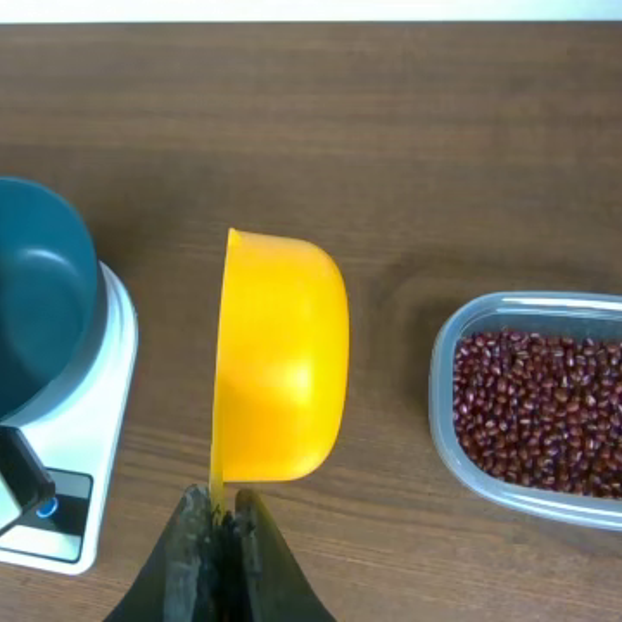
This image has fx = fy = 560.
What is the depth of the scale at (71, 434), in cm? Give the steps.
Real size ≈ 18.4 cm
Edge pixels: (29, 565), (131, 305)
Size in the image = √((131 - 29)² + (565 - 305)²) = 279 px
Distance = focal length × real size / size in the image = 560 × 18.4 / 279 = 36.9 cm
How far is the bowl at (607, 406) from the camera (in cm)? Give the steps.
Real size ≈ 12.3 cm
Edge pixels: (597, 526), (618, 298)
Size in the image = √((618 - 597)² + (526 - 298)²) = 229 px
Distance = focal length × real size / size in the image = 560 × 12.3 / 229 = 30.1 cm
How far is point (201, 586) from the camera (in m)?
0.066
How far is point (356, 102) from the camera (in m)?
0.479
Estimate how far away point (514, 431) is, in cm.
32.1
